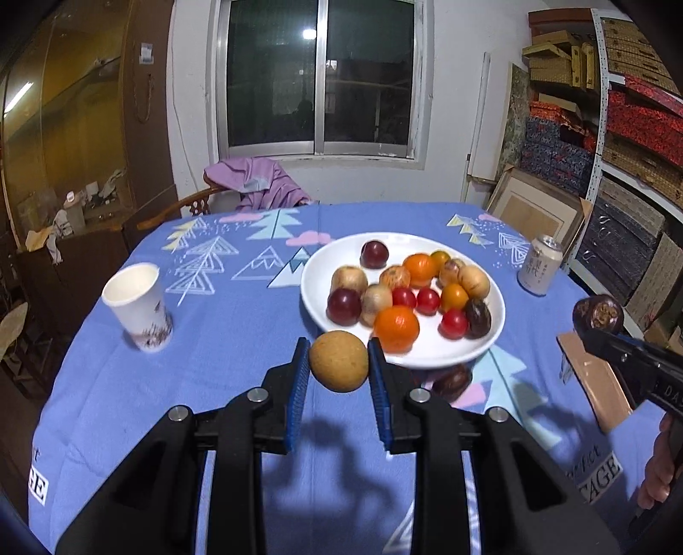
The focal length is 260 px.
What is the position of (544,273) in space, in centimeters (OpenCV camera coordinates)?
(33.2, -1.2, 32.4)

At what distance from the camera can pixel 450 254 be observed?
38.1 cm

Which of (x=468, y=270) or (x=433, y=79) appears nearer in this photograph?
(x=468, y=270)

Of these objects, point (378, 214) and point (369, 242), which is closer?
point (369, 242)

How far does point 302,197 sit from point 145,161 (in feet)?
2.522

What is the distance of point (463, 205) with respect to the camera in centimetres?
63.5

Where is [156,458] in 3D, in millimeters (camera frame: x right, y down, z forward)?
(-49, 48, 46)

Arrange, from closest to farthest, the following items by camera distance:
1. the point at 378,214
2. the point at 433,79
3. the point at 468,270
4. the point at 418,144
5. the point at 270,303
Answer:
the point at 468,270 → the point at 270,303 → the point at 378,214 → the point at 433,79 → the point at 418,144

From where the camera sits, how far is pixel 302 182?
1.304m

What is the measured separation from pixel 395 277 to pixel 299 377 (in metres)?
0.240

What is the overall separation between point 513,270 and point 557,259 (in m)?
0.109

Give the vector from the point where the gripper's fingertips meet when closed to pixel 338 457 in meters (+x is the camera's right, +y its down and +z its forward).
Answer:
(0.001, 0.104, 0.044)

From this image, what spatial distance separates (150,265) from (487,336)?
38.0 cm

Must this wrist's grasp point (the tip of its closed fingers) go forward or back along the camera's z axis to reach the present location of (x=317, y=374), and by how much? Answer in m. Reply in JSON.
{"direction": "back", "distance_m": 0.023}

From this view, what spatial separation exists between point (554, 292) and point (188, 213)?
1.454 meters

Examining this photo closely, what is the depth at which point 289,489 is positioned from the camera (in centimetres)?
14.9

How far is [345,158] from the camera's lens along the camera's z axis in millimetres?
1284

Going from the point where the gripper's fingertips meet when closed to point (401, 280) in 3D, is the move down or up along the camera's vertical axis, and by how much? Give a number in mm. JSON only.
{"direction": "up", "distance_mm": 36}

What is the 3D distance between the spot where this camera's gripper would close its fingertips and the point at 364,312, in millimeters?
145

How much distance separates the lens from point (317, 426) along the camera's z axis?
7.76 inches

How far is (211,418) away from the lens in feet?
0.225

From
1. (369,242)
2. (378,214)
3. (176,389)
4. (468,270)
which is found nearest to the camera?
(176,389)

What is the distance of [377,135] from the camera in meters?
1.318

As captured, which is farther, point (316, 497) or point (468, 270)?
point (468, 270)

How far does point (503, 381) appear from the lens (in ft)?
0.746

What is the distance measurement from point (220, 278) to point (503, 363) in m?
0.395

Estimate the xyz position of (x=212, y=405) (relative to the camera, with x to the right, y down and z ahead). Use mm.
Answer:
(-115, 114, 203)
